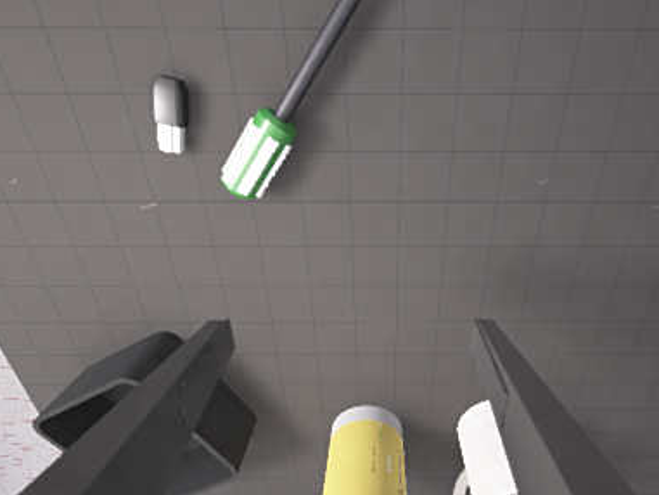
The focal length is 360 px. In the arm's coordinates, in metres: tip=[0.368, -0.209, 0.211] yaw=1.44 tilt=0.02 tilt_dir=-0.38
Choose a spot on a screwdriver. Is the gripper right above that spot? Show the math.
Screwdriver: pixel (274, 125)
Going straight down, the gripper lands at: (364, 225)
Error right in the picture ≈ -0.046 m
Error up in the picture ≈ 0.066 m
Picture right, in the arm's axes = (cos(yaw), sin(yaw)) = (cos(1.44), sin(1.44)) = (0.130, 0.991)
Picture up, in the arm's axes = (-sin(yaw), cos(yaw)) = (-0.991, 0.130)
Move = error right × picture right + error up × picture up = -0.046 × (0.130, 0.991) + 0.066 × (-0.991, 0.130) = (-0.071, -0.037) m
New position = tip + move = (0.368, -0.209) + (-0.071, -0.037) = (0.297, -0.246) m
Length of the move = √((-0.071)² + (-0.037)²) = 0.080 m
Lined up (within 0.02 m)? 0.080 ≥ 0.02, so no
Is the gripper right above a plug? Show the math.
Plug: pixel (170, 111)
Going straight down, the gripper lands at: (364, 225)
Error right in the picture ≈ -0.106 m
Error up in the picture ≈ 0.072 m
Picture right, in the arm's axes = (cos(yaw), sin(yaw)) = (cos(1.44), sin(1.44)) = (0.130, 0.991)
Picture up, in the arm's axes = (-sin(yaw), cos(yaw)) = (-0.991, 0.130)
Move = error right × picture right + error up × picture up = -0.106 × (0.130, 0.991) + 0.072 × (-0.991, 0.130) = (-0.085, -0.096) m
New position = tip + move = (0.368, -0.209) + (-0.085, -0.096) = (0.283, -0.305) m
Length of the move = √((-0.085)² + (-0.096)²) = 0.128 m
Lined up (within 0.02 m)? 0.128 ≥ 0.02, so no
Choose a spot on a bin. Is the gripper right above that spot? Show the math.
Bin: pixel (132, 366)
Going straight down, the gripper lands at: (364, 225)
Error right in the picture ≈ -0.159 m
Error up in the picture ≈ -0.089 m
Picture right, in the arm's axes = (cos(yaw), sin(yaw)) = (cos(1.44), sin(1.44)) = (0.130, 0.991)
Picture up, in the arm's axes = (-sin(yaw), cos(yaw)) = (-0.991, 0.130)
Move = error right × picture right + error up × picture up = -0.159 × (0.130, 0.991) + (-0.089) × (-0.991, 0.130) = (0.068, -0.169) m
New position = tip + move = (0.368, -0.209) + (0.068, -0.169) = (0.436, -0.378) m
Length of the move = √(0.068² + (-0.169)²) = 0.182 m
Lined up (within 0.02 m)? 0.182 ≥ 0.02, so no
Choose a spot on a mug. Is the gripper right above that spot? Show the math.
Mug: pixel (486, 482)
Going straight down, the gripper lands at: (364, 225)
Error right in the picture ≈ 0.091 m
Error up in the picture ≈ -0.177 m
Picture right, in the arm's axes = (cos(yaw), sin(yaw)) = (cos(1.44), sin(1.44)) = (0.130, 0.991)
Picture up, in the arm's axes = (-sin(yaw), cos(yaw)) = (-0.991, 0.130)
Move = error right × picture right + error up × picture up = 0.091 × (0.130, 0.991) + (-0.177) × (-0.991, 0.130) = (0.187, 0.067) m
New position = tip + move = (0.368, -0.209) + (0.187, 0.067) = (0.555, -0.142) m
Length of the move = √(0.187² + 0.067²) = 0.199 m
Lined up (within 0.02 m)? 0.199 ≥ 0.02, so no
